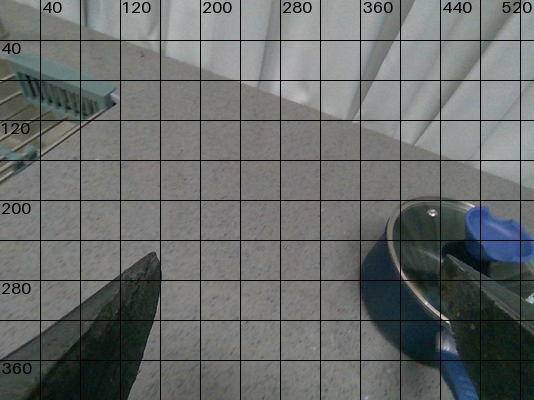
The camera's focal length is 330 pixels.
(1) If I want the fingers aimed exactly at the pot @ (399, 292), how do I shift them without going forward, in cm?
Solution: right 11.2 centimeters, down 15.4 centimeters
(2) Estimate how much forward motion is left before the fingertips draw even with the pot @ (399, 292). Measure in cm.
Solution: approx. 14.4 centimeters
